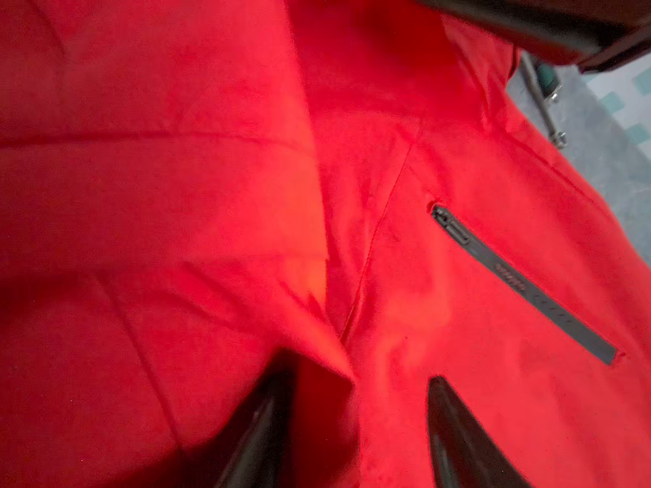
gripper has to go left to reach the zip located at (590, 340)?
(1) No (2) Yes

1

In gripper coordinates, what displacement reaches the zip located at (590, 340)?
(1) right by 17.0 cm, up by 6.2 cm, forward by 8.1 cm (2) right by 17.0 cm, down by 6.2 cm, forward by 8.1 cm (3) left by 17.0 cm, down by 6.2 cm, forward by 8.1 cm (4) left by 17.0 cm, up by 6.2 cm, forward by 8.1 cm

2

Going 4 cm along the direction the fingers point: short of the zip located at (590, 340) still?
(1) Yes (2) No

1

